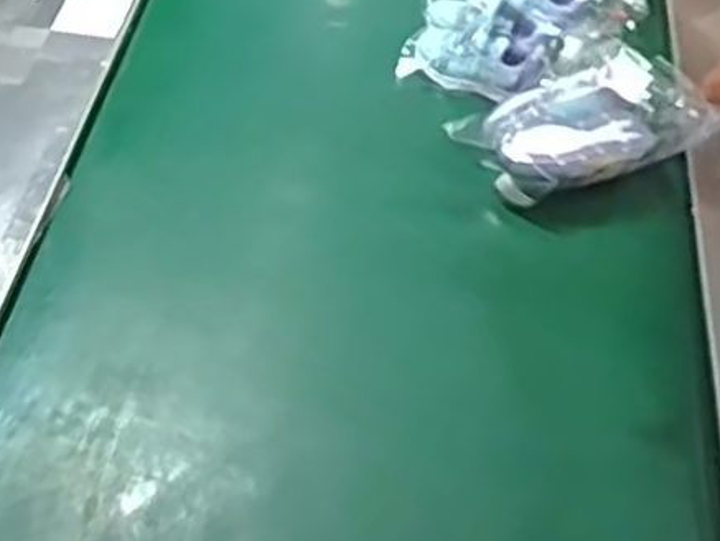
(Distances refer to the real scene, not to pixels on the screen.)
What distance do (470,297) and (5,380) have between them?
0.551m

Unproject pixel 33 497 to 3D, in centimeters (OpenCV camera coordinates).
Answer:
(-33.4, 23.3, 94.5)

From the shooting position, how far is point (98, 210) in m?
1.193

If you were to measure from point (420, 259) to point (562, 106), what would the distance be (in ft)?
0.881

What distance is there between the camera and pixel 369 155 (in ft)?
4.244

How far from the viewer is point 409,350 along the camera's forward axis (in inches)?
43.81

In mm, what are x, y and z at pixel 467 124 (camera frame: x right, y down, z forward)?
(143, -198, 1311)

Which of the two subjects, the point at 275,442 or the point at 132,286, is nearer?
the point at 275,442

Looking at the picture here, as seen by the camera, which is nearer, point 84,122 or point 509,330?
point 509,330

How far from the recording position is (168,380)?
1.049m

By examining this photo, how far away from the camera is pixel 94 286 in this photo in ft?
3.686

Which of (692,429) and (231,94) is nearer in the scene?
(692,429)

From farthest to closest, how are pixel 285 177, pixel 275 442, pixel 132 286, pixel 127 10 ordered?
pixel 127 10
pixel 285 177
pixel 132 286
pixel 275 442

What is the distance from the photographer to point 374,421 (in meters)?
1.045

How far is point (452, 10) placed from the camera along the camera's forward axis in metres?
1.403

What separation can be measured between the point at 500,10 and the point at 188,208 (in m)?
0.512

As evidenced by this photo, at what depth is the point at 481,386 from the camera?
1097mm

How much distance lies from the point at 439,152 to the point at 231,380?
1.456ft

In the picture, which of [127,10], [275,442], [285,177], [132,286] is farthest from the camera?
[127,10]

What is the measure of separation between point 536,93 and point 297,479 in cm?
61.0

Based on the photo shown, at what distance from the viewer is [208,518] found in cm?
95.2

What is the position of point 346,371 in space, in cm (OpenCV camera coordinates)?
(-1.6, 11.4, 107.9)

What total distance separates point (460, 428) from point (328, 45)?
641mm
